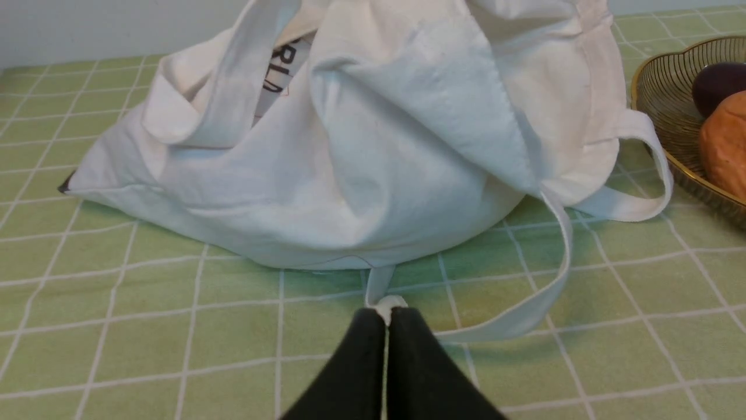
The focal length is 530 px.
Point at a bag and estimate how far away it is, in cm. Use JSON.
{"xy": [379, 174], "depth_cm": 23.2}
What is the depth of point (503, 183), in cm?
26.0
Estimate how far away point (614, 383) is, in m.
0.261
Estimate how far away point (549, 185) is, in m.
0.302
